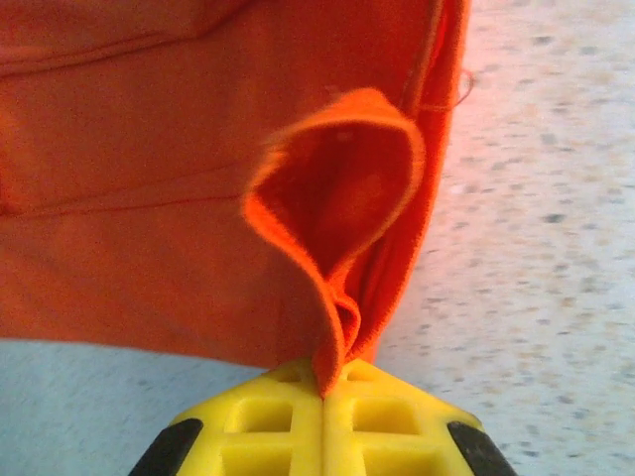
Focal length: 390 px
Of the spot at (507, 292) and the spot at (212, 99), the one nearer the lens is the spot at (507, 292).
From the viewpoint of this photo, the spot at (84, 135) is 22 centimetres away.
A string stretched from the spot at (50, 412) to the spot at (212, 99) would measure 30 centimetres.
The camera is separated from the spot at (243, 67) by 18 centimetres.
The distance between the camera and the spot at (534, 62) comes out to 13 centimetres.
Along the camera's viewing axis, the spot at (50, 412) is 31 centimetres out.
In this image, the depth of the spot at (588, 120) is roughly 13 centimetres.
